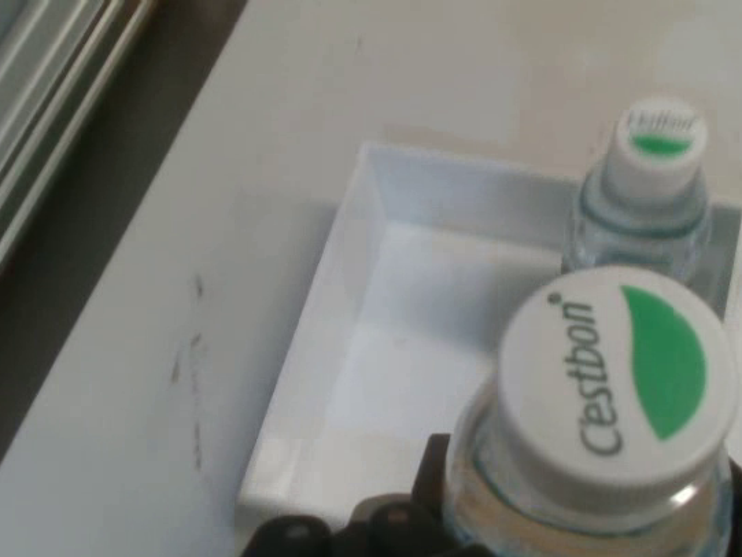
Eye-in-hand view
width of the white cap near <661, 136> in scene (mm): 31
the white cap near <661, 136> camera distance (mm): 288
